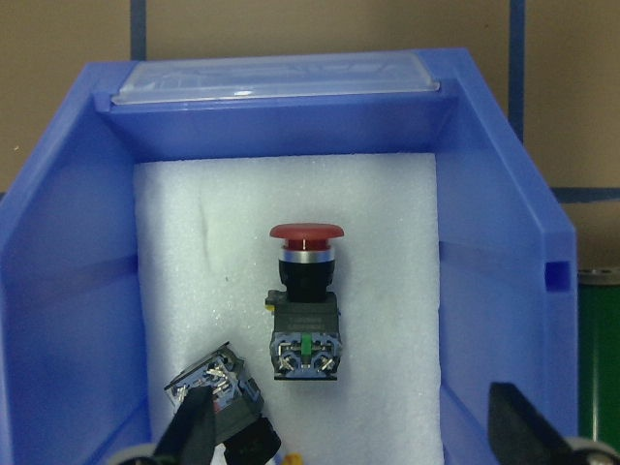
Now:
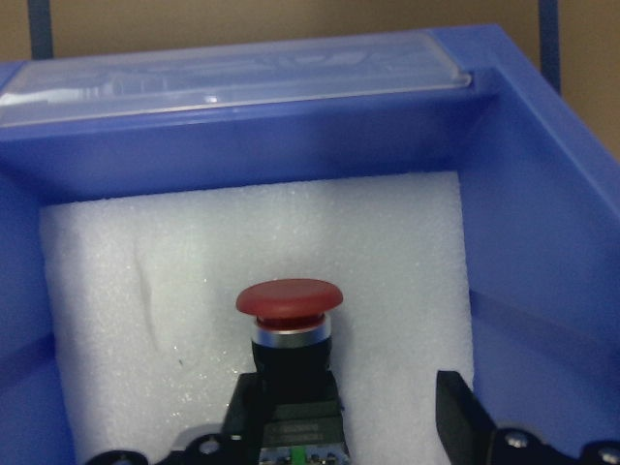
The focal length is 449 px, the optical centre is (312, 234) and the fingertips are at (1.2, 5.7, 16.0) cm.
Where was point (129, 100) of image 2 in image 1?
[207, 90]
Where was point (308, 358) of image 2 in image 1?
[317, 272]
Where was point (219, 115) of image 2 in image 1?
[267, 103]
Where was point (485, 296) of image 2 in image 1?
[450, 244]
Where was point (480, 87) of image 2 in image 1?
[445, 92]
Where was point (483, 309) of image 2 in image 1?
[449, 254]
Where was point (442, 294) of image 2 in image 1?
[418, 243]
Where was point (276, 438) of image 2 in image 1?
[291, 325]
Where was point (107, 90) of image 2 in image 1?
[193, 83]
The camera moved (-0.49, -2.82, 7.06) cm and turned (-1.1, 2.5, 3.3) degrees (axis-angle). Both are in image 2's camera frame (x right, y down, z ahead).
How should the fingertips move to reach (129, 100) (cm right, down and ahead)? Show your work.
In image 1: (207, 90)
Lens distortion: small
Without the rotation = (207, 90) rotated by (1.1, -2.5, -3.3) degrees = (177, 86)
Parallax in x = 177 - 129 = 48 px
Pixels from centre = 177 - 312 = -135 px
Depth = (focal length * move right - pixels from centre * move ahead) / parallax = (449 * (-0.49) - (-135) * 7.06) / 48 = (-220.01 - (-953.1)) / 48 = 733.09 / 48 = 15.3 cm
Right of the camera = (x - centre x) * depth / focal length = (129 - 312) * 15.3 / 449 = -6.2 cm
Down from the camera = (y - centre y) * depth / focal length = (100 - 234) * 15.3 / 449 = -4.6 cm
From the fingertips = (right, down, depth) - fingertips = (-6.2, -4.6, 15.3) - (1.2, 5.7, 16.0) = (-7.4, -10.3, -0.7) cm
If I closed now, would that point be between the fingertips? no
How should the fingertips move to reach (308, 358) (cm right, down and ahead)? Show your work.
In image 1: (317, 272)
Lens distortion: small
Without the rotation = (317, 272) rotated by (1.1, -2.5, -3.3) degrees = (299, 264)
Parallax in y = 264 - 358 = -94 px
Pixels from centre = 264 - 234 = 30 px
Depth = (focal length * move down - pixels from centre * move ahead) / parallax = (449 * (-2.82) - 30 * 7.06) / (-94) = (-1266.18 - 211.8) / (-94) = -1477.98 / (-94) = 15.7 cm
Right of the camera = (x - centre x) * depth / focal length = (308 - 312) * 15.7 / 449 = -0.1 cm
Down from the camera = (y - centre y) * depth / focal length = (358 - 234) * 15.7 / 449 = 4.3 cm
From the fingertips = (right, down, depth) - fingertips = (-0.1, 4.3, 15.7) - (1.2, 5.7, 16.0) = (-1.3, -1.4, -0.3) cm
If I closed now, would that point be between the fingertips? maybe
